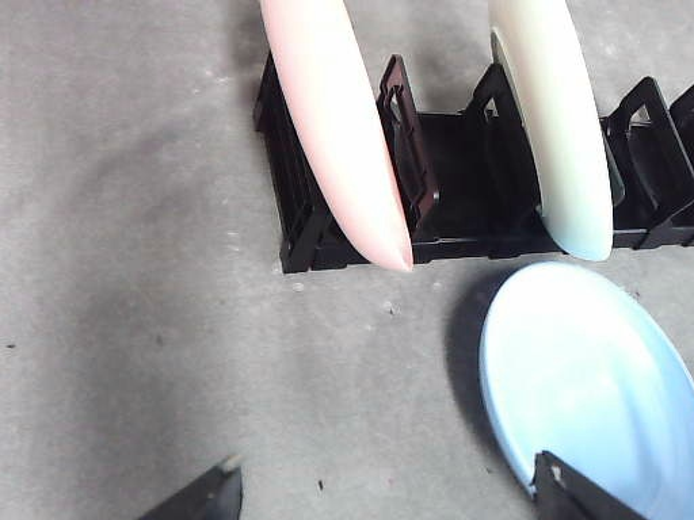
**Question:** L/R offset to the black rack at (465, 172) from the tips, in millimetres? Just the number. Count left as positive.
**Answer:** -56

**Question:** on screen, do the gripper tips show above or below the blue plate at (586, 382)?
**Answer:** below

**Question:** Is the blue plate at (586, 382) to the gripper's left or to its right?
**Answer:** right

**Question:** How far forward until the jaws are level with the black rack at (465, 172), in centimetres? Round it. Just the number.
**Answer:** 37

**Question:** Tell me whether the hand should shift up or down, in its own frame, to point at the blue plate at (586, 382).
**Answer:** down

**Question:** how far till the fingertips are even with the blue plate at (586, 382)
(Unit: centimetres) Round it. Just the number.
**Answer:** 30

